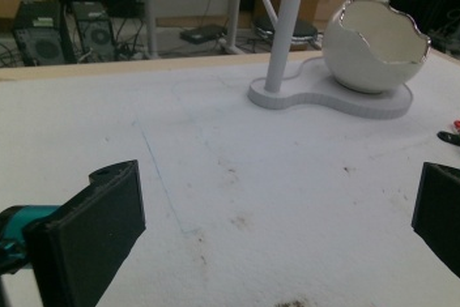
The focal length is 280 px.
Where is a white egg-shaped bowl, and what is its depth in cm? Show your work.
Pixel: (354, 47)
Opposite edges: (329, 22), (414, 73)
Size in the image = sqrt((414 - 329)**2 + (73 - 22)**2) = 99 px
True size ~ 12.4 cm
Distance = focal length * true size / size in the image = 280 * 12.4 / 99 = 35.1 cm
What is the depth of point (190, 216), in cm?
21.4
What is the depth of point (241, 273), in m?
0.19
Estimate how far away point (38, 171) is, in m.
0.22
